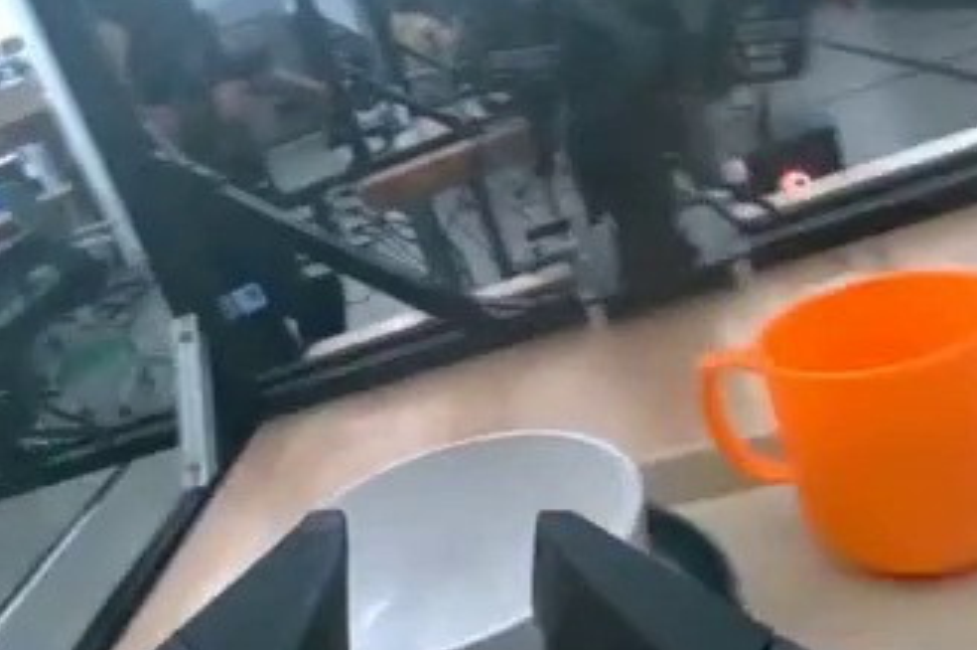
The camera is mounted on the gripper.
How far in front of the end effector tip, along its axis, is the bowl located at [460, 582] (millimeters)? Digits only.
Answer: 253
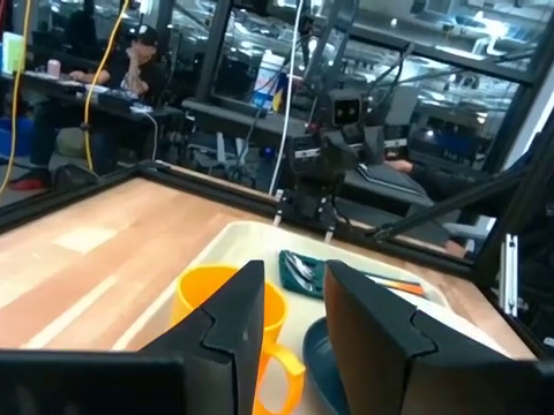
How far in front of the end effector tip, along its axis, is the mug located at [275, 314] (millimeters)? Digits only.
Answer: 150
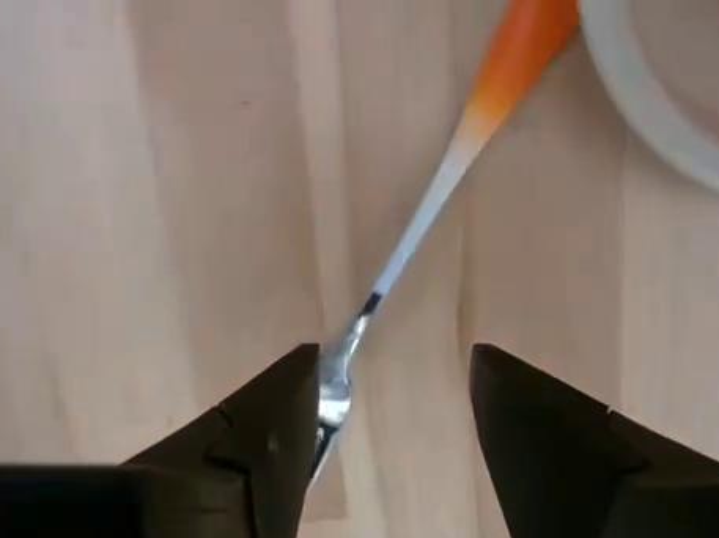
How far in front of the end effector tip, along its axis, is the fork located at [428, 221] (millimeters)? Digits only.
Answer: 58
